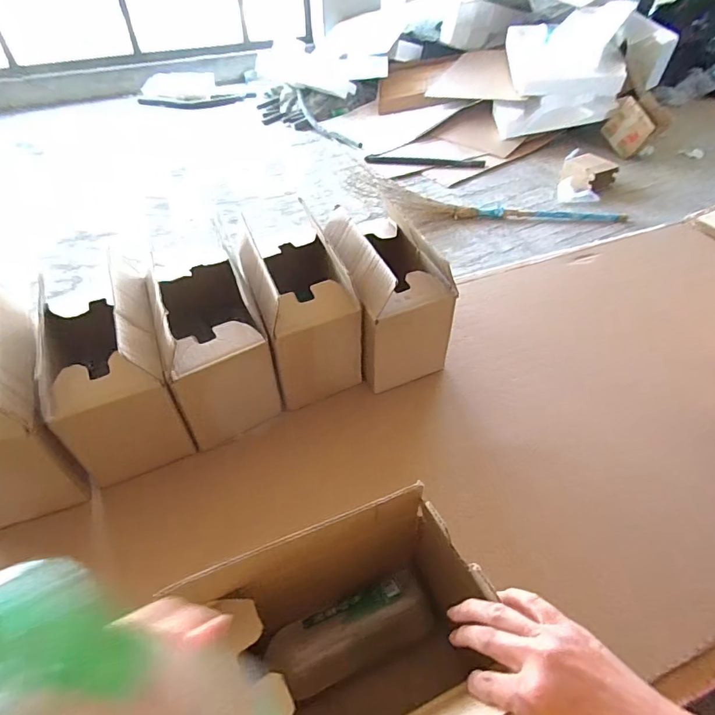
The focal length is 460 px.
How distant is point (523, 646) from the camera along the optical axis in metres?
0.284

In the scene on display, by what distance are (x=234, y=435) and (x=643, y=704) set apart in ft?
1.812

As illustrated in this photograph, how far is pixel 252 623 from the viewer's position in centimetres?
36.3

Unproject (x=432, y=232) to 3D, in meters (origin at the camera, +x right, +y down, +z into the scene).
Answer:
(0.396, -0.655, 2.420)

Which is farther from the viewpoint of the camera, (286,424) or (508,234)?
(508,234)

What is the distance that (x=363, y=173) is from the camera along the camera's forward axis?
2636 millimetres

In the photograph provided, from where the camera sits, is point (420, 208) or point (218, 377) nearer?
point (218, 377)

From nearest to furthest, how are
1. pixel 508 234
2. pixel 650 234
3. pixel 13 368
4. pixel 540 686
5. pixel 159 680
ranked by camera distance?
pixel 159 680 < pixel 540 686 < pixel 13 368 < pixel 650 234 < pixel 508 234

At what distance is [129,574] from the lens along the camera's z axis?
0.589m

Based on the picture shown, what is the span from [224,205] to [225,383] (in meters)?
2.354

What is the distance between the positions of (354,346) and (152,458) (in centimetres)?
32.2

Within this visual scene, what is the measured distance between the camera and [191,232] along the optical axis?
2485 mm

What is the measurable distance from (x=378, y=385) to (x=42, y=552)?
0.493 metres

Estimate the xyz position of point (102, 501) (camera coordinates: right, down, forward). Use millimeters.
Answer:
(-339, 190, 612)

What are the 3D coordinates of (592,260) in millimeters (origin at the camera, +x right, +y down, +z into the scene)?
(505, -209, 992)

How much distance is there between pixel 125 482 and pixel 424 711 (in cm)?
47.1

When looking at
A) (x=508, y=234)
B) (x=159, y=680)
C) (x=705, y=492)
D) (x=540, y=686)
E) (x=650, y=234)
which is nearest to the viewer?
(x=159, y=680)

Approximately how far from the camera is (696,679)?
1.543ft

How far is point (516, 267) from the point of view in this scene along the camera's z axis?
95.2cm

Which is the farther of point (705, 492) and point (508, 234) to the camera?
point (508, 234)

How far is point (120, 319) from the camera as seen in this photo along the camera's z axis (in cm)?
54.5

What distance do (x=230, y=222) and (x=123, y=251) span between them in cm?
57.4

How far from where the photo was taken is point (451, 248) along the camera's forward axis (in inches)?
92.40
